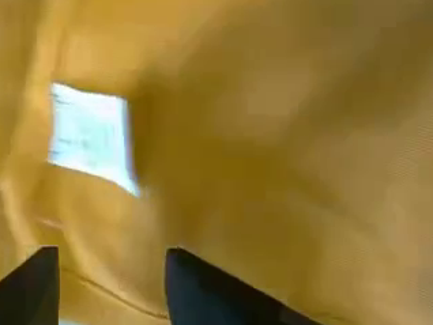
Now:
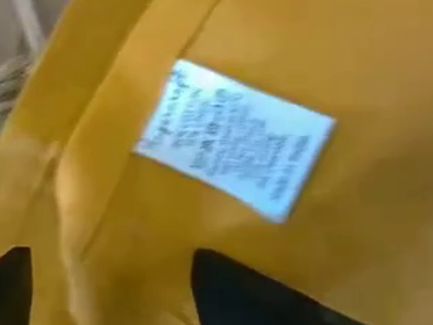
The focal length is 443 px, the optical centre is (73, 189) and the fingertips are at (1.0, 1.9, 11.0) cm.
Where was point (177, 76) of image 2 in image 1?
[55, 96]
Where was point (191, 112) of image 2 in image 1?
[71, 121]
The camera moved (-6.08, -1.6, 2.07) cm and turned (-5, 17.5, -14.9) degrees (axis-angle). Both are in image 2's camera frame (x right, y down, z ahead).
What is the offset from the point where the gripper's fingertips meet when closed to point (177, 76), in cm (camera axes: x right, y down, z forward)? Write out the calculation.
Match in image 1: (55, 96)
Lens distortion: small
Without the rotation = (55, 96) rotated by (5, -17.5, 14.9) degrees = (-55, 29)
Parallax in x = -55 − 177 = -232 px
Pixels from centre = -55 − 73 = -128 px
Depth = (focal length × move right − pixels from centre × move ahead) ÷ parallax = (443 × (-6.08) − (-128) × 2.07) ÷ (-232) = (-2693.44 − (-264.96)) ÷ (-232) = -2428.48 ÷ (-232) = 10.5 cm
Right of the camera = (x − centre x) × depth ÷ focal length = (177 − 73) × 10.5 ÷ 443 = 2.5 cm
Down from the camera = (y − centre y) × depth ÷ focal length = (76 − 189) × 10.5 ÷ 443 = -2.7 cm
Offset = (right, down, depth) − fingertips = (2.5, -2.7, 10.5) − (1.0, 1.9, 11.0) = (1.5, -4.6, -0.5) cm
Between the fingers? no
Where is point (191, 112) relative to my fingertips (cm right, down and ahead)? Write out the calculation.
Match in image 1: (71, 121)
Lens distortion: small
Without the rotation = (71, 121) rotated by (5, -17.5, 14.9) degrees = (-44, 61)
Parallax in x = -44 − 191 = -235 px
Pixels from centre = -44 − 73 = -117 px
Depth = (focal length × move right − pixels from centre × move ahead) ÷ parallax = (443 × (-6.08) − (-117) × 2.07) ÷ (-235) = (-2693.44 − (-242.19)) ÷ (-235) = -2451.25 ÷ (-235) = 10.4 cm
Right of the camera = (x − centre x) × depth ÷ focal length = (191 − 73) × 10.4 ÷ 443 = 2.8 cm
Down from the camera = (y − centre y) × depth ÷ focal length = (112 − 189) × 10.4 ÷ 443 = -1.8 cm
Offset = (right, down, depth) − fingertips = (2.8, -1.8, 10.4) − (1.0, 1.9, 11.0) = (1.8, -3.7, -0.6) cm
Between the fingers? no
